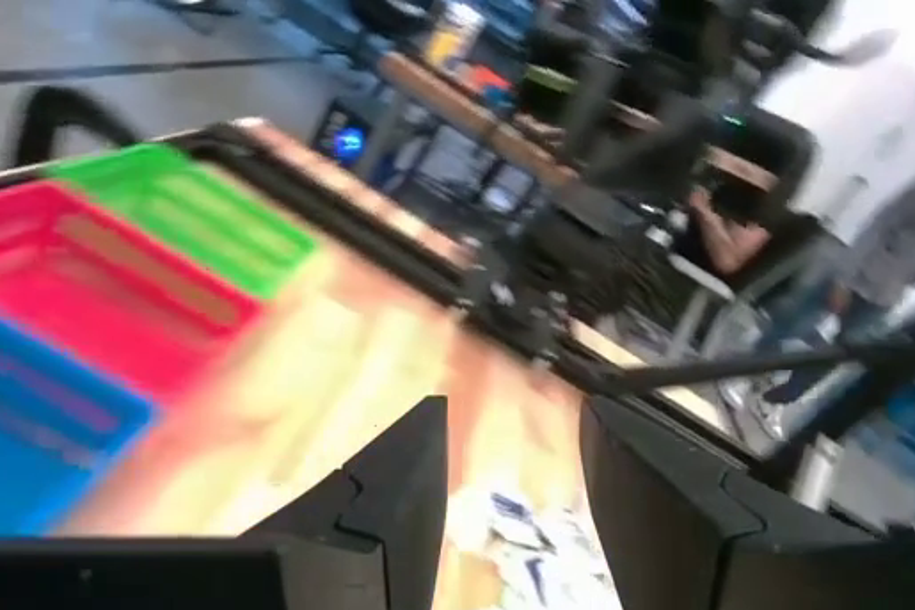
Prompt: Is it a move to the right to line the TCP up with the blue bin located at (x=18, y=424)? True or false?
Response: False

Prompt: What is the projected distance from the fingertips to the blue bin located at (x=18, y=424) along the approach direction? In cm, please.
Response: 13.8cm

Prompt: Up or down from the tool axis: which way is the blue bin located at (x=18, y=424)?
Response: Down

